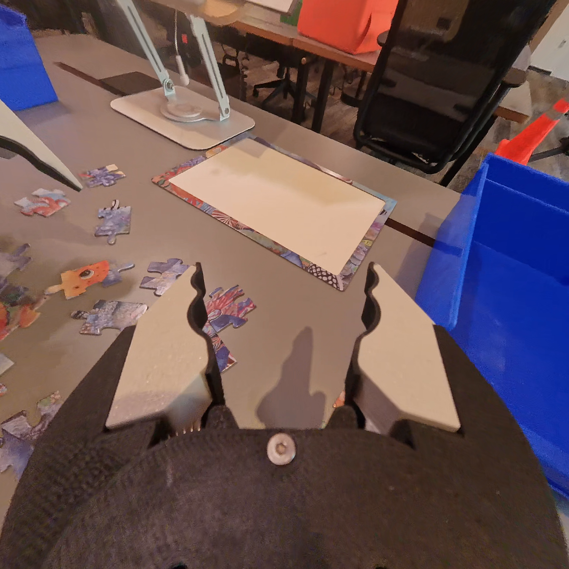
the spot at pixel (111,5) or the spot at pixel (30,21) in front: The spot at pixel (30,21).
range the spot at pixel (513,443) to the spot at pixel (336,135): 2664 millimeters.
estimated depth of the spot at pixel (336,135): 2251 millimeters.
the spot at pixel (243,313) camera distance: 238 millimeters.
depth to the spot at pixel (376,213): 358 millimeters.
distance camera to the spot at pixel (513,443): 54 millimeters.
